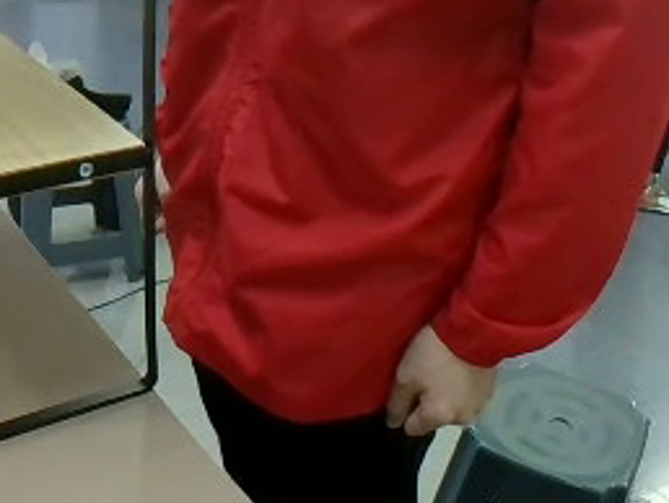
1. i need the depth for the point at x=398, y=185
Report lengths in m.
The point at x=398, y=185 has a depth from the camera of 0.600 metres.
2. i need the depth for the point at x=605, y=203
Report lengths in m.
The point at x=605, y=203 has a depth from the camera of 0.550 metres.
3. i need the depth for the point at x=203, y=195
Report lengths in m.
The point at x=203, y=195 has a depth from the camera of 0.738 metres.
4. i need the depth for the point at x=558, y=19
Report lengths in m.
The point at x=558, y=19 has a depth from the camera of 0.525 metres.
5. i need the depth for the point at x=247, y=333
Report lengths in m.
The point at x=247, y=333 has a depth from the camera of 0.693 metres.
6. i need the depth for the point at x=636, y=73
Report lengths in m.
The point at x=636, y=73 has a depth from the camera of 0.517 metres.
